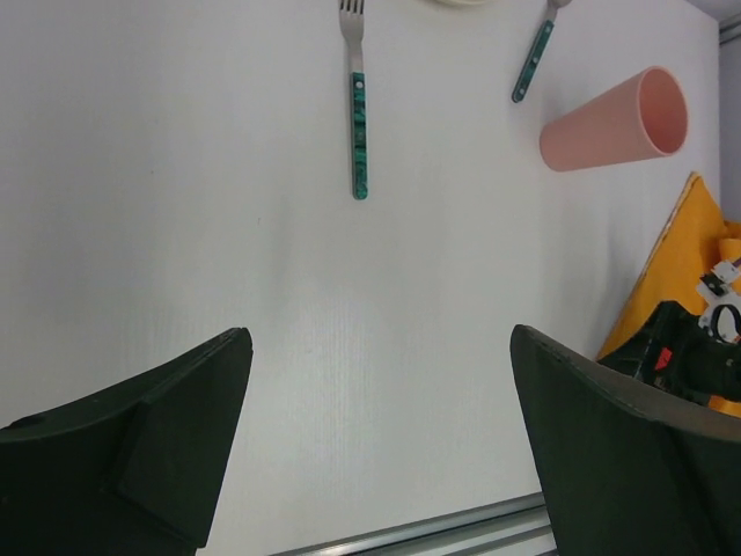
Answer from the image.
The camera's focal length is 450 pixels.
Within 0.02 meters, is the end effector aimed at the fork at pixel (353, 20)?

no

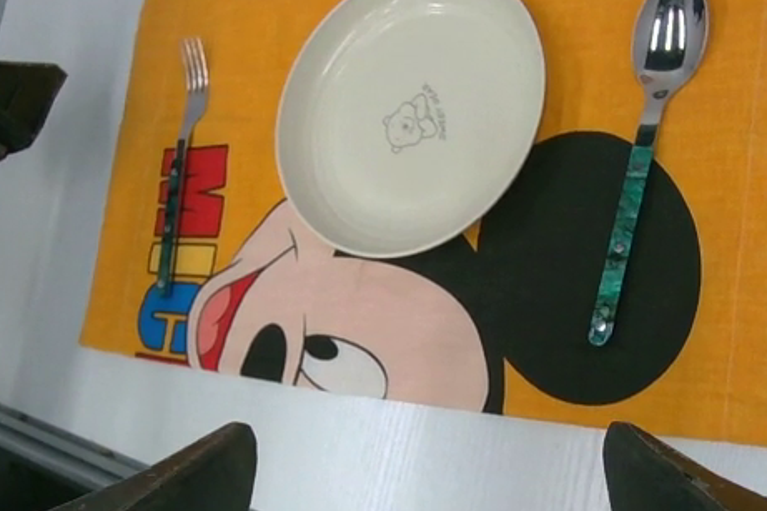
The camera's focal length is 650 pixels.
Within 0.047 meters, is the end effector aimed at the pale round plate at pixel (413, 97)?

no

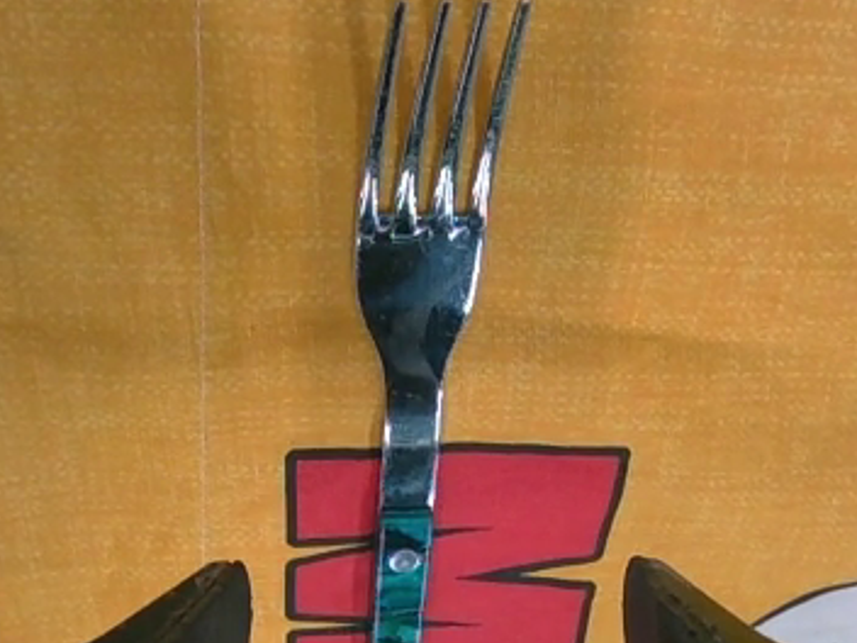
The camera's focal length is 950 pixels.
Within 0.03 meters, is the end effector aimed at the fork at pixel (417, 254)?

yes

